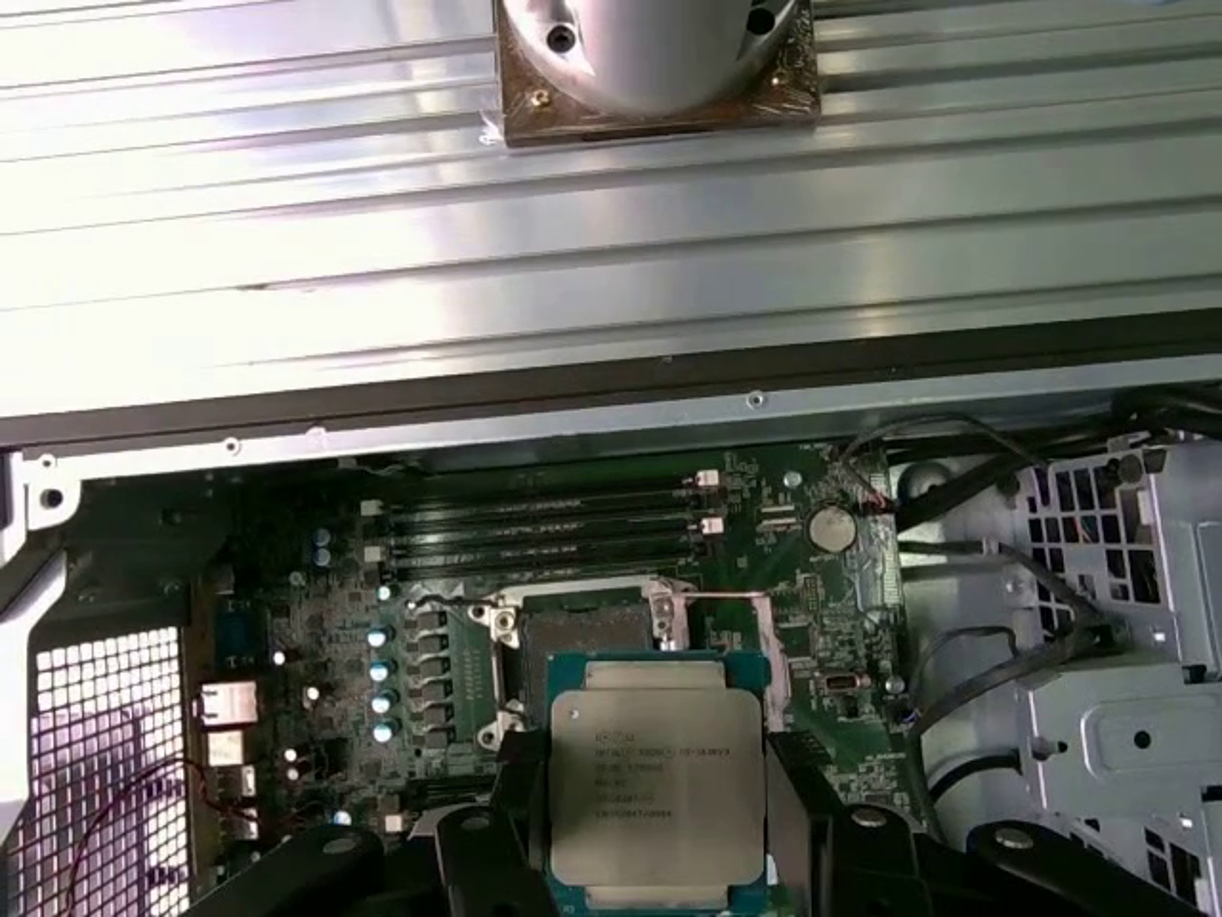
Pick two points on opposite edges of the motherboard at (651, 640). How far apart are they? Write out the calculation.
Actual size: about 30.4 cm
Endpoints: (216, 659), (905, 630)
Size in the image = sqrt((905 - 216)^2 + (659 - 630)^2) = 690 px
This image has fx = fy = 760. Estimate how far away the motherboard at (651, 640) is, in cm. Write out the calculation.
Distance = focal length * actual size / size in the image = 760 * 30.4 / 690 = 33.5 cm
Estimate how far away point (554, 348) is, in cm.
37.3
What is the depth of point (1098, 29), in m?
0.378
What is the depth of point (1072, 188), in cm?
37.3
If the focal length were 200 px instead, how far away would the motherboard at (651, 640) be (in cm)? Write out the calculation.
Distance = focal length * actual size / size in the image = 200 * 30.4 / 690 = 8.8 cm
